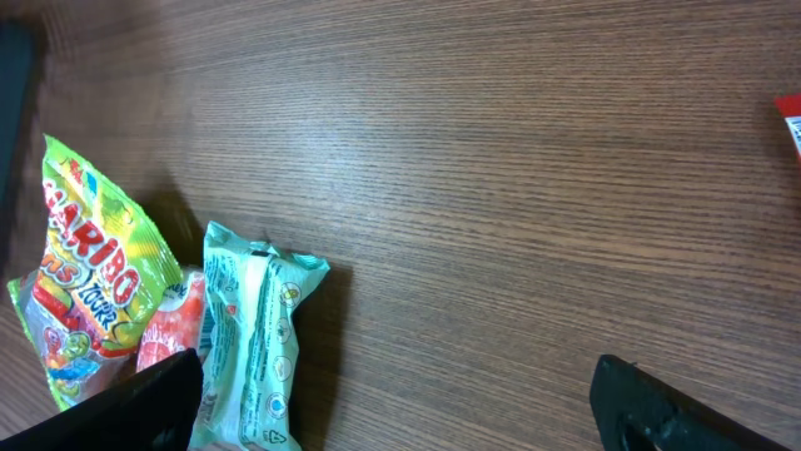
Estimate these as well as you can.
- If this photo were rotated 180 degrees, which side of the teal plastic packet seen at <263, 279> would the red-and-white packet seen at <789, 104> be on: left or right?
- Left.
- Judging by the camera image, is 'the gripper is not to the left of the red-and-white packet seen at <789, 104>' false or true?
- False.
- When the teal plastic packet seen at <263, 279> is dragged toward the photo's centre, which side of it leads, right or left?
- Right.
